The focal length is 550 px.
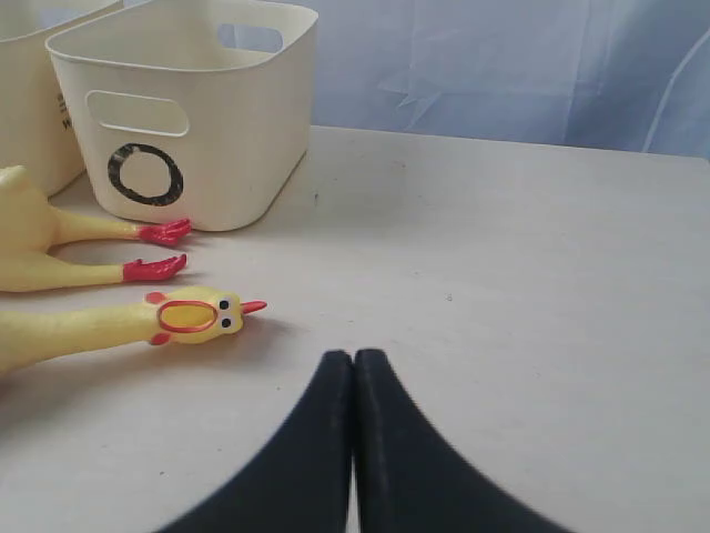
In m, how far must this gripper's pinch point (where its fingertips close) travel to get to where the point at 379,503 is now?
0.056

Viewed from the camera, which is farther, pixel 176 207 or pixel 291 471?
pixel 176 207

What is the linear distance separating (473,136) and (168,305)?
0.560m

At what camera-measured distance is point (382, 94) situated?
2.526 ft

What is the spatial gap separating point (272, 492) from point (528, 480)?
0.267m

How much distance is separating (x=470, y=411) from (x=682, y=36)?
1.923 feet

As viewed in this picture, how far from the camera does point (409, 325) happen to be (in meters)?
0.389

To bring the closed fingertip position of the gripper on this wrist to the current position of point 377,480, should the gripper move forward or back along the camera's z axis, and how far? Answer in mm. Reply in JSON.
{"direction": "back", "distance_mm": 50}

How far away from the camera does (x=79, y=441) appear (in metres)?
0.301

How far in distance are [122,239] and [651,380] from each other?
0.410m

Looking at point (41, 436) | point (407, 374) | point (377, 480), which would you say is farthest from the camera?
point (407, 374)

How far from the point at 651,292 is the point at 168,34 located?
20.50 inches

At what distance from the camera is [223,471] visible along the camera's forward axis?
0.954 feet

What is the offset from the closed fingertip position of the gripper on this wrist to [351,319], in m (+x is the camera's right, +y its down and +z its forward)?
(-0.001, 0.023, 0.271)

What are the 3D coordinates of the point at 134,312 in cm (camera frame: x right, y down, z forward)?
(-13.2, 4.3, 33.4)

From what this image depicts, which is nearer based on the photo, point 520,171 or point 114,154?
point 114,154

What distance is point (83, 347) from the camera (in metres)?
0.327

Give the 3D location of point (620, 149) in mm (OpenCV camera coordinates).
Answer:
(367, -127, 756)

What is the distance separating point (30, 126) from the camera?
468 mm

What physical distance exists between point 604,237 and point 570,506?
0.924ft

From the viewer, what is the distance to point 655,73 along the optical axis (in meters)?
0.696

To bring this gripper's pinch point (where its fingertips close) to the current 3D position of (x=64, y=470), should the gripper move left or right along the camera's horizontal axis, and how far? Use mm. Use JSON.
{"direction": "left", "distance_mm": 149}

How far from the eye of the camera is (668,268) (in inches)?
18.12

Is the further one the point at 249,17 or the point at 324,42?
the point at 324,42

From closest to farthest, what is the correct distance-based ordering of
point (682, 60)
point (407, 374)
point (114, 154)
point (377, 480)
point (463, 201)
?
point (377, 480)
point (407, 374)
point (114, 154)
point (463, 201)
point (682, 60)

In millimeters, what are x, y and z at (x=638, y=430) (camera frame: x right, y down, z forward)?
(167, 110, 323)

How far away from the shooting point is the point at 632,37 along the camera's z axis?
67.6 centimetres
